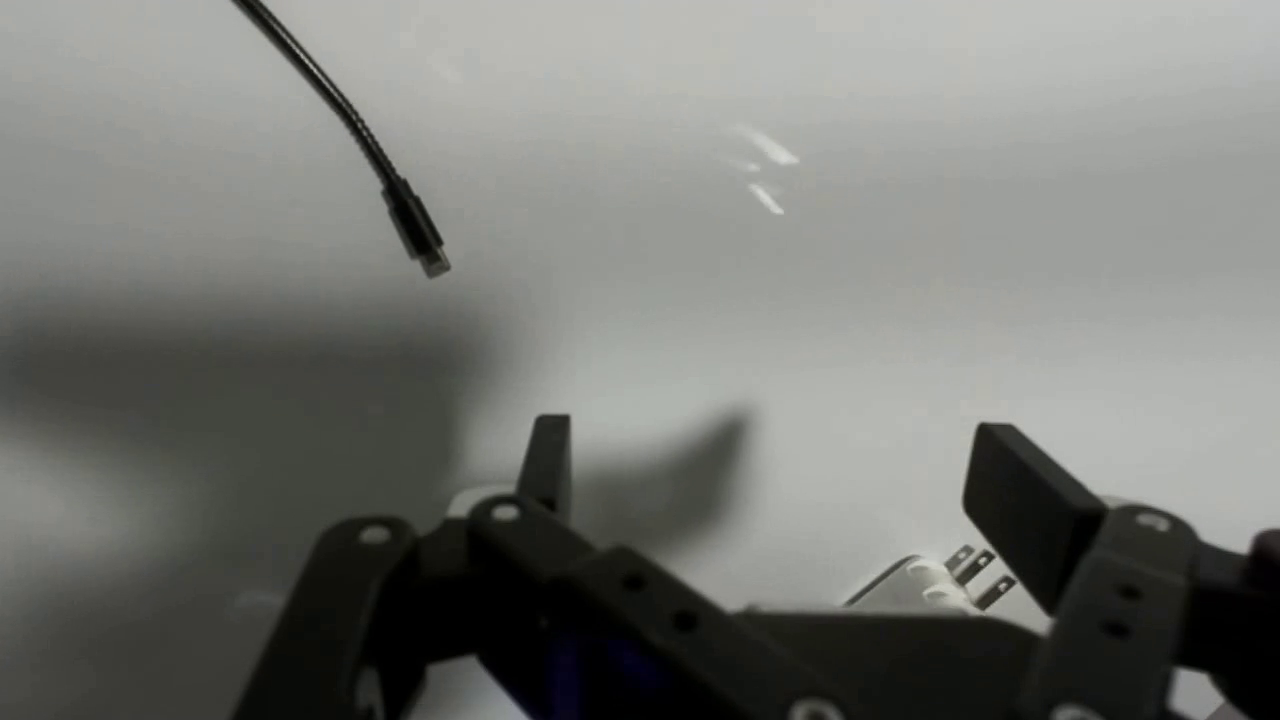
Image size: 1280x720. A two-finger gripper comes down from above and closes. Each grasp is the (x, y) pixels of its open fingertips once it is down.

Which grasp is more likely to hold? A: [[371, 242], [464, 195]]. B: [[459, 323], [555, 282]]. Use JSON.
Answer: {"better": "A", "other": "misses"}

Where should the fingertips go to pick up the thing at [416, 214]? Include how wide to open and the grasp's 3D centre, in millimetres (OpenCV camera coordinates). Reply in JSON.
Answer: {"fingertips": [[365, 237], [467, 192]], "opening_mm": 30, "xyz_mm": [-60, -39, 194]}

